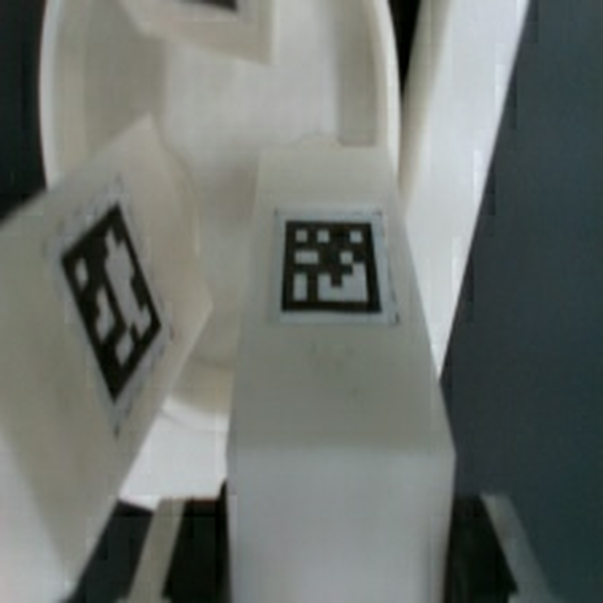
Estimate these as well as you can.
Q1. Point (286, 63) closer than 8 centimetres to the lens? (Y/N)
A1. N

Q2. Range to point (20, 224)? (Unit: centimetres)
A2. 8.2 centimetres

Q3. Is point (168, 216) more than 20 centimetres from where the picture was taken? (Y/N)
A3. N

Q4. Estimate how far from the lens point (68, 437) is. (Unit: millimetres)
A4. 82 millimetres

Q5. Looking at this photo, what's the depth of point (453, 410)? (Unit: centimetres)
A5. 17.3 centimetres

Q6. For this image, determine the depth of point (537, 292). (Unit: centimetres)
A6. 16.4 centimetres

